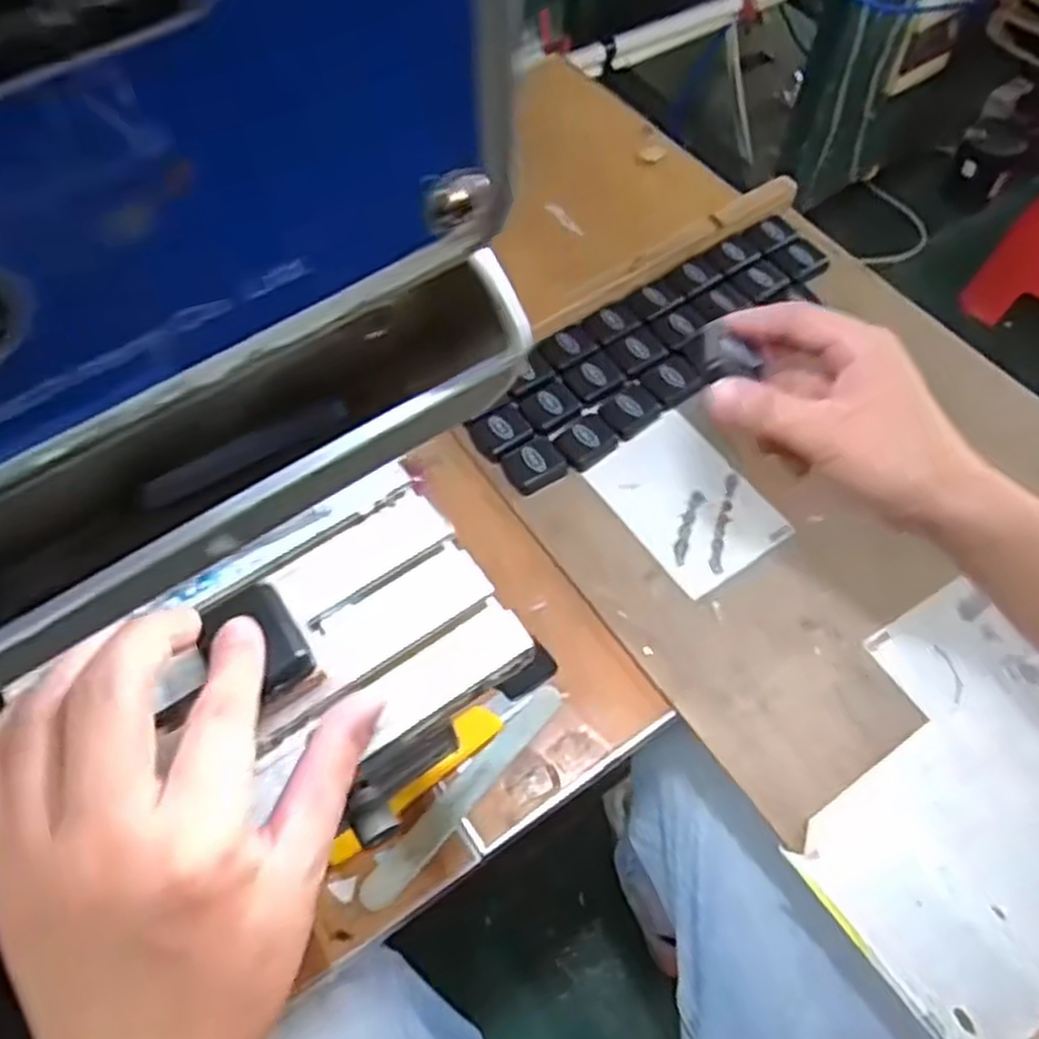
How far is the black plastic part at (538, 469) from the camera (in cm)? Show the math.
Opposite edges: (507, 480), (559, 451)
Real size ≈ 4.6 cm
Apparent size = √((559 − 507)² + (480 − 451)²) = 60 px
Focal length ≈ 820 px
Distance = focal length × real size / apparent size = 820 × 4.6 / 60 = 62.9 cm
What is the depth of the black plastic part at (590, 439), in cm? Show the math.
Opposite edges: (565, 458), (607, 425)
Real size ≈ 4.3 cm
Apparent size = √((607 − 565)² + (458 − 425)²) = 53 px
Distance = focal length × real size / apparent size = 820 × 4.3 / 53 = 66.5 cm
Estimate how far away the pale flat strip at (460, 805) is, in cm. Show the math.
Opposite edges: (553, 686), (362, 907)
Real size ≈ 18.8 cm
Apparent size = √((553 − 362)² + (907 − 686)²) = 292 px
Distance = focal length × real size / apparent size = 820 × 18.8 / 292 = 52.8 cm
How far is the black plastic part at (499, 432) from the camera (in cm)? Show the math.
Opposite edges: (475, 448), (523, 417)
Real size ≈ 4.6 cm
Apparent size = √((523 − 475)² + (448 − 417)²) = 57 px
Distance = focal length × real size / apparent size = 820 × 4.6 / 57 = 66.2 cm
